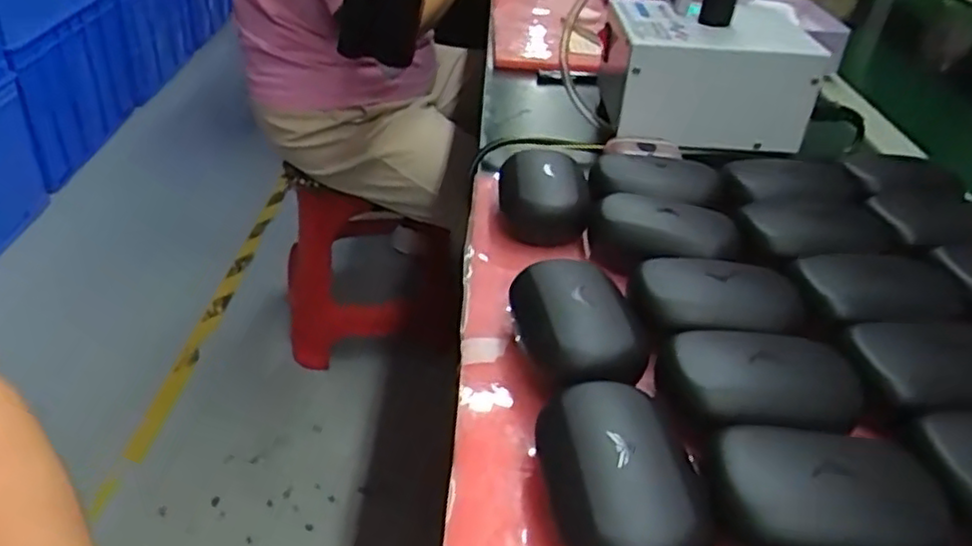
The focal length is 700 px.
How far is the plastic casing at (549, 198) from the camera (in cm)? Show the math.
Endpoints: (543, 149), (543, 247)
Physical span ≈ 6.5 cm
Span in the image = 247 - 149 = 98 px
Distance = focal length · physical span / span in the image = 700 · 6.5 / 98 = 46.4 cm
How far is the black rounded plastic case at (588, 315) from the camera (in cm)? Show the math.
Endpoints: (512, 322), (640, 322)
Physical span ≈ 6.2 cm
Span in the image = 640 - 512 = 128 px
Distance = focal length · physical span / span in the image = 700 · 6.2 / 128 = 33.9 cm
